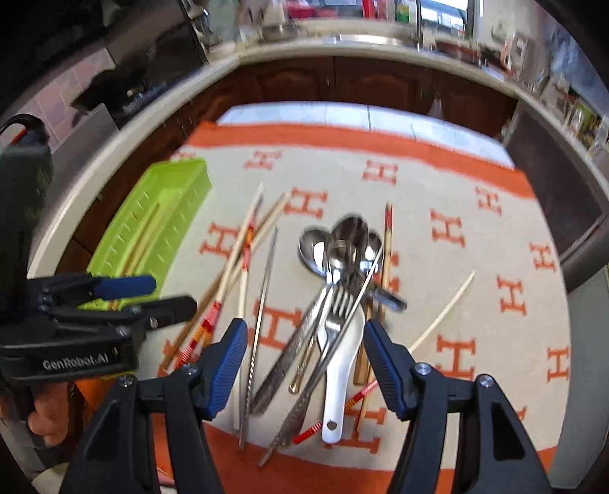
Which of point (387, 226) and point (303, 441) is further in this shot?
point (387, 226)

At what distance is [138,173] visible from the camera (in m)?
0.38

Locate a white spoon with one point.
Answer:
(338, 386)

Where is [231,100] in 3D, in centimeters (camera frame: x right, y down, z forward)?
(-26.5, -57.5, 65.5)

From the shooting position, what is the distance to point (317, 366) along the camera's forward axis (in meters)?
0.17

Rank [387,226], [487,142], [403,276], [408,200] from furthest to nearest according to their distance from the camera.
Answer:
[487,142]
[408,200]
[387,226]
[403,276]

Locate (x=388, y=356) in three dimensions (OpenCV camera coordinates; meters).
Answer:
(0.034, 0.039, 0.086)

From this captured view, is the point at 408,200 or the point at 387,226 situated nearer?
the point at 387,226

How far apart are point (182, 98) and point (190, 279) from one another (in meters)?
0.50

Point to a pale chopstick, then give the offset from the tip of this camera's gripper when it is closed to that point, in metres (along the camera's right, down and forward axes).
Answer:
[443, 313], offset (0.130, 0.014, 0.060)

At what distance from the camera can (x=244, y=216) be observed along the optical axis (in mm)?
272

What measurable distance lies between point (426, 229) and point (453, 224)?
0.140 ft

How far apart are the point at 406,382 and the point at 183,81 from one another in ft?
2.66

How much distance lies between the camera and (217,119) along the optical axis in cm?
61.6

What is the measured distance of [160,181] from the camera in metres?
0.31

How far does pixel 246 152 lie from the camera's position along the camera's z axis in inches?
13.61

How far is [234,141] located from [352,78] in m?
0.59

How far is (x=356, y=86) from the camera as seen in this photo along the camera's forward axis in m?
0.66

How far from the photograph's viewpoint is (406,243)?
0.23m
